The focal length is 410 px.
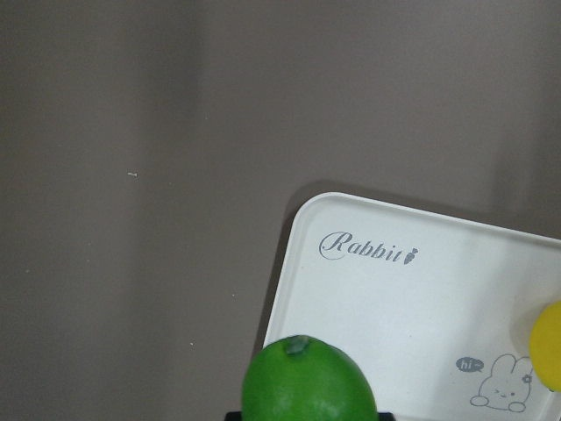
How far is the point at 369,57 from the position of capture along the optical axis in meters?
0.33

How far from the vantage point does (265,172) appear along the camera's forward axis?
13.59 inches

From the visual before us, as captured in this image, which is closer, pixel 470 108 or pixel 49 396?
pixel 470 108

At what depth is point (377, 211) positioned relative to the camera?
0.36 metres

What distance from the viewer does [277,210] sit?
0.35m

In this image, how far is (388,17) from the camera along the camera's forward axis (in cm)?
32.2

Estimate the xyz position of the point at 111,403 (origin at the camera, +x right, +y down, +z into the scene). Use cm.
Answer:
(-16.2, 18.2, 38.9)

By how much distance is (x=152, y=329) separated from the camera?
1.224ft

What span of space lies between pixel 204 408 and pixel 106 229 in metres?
0.20

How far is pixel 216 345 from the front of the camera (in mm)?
380

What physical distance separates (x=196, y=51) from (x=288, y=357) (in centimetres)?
26.0

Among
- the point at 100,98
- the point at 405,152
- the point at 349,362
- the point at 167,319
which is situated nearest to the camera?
the point at 349,362

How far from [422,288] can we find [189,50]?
28.8 cm

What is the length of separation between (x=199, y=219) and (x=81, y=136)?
116 mm

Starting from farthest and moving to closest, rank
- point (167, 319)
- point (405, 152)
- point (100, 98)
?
point (167, 319)
point (405, 152)
point (100, 98)

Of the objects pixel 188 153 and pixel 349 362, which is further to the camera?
pixel 188 153

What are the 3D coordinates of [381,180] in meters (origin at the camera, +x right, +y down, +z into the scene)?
(0.087, -0.028, 0.352)

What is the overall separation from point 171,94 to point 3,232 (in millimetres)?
187

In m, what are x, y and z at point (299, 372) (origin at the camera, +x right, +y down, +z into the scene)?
(0.006, 0.054, 0.138)

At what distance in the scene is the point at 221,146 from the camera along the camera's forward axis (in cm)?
33.8

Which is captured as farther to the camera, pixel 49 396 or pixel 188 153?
pixel 49 396

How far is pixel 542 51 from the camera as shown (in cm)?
33.4

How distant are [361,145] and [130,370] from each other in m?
0.29
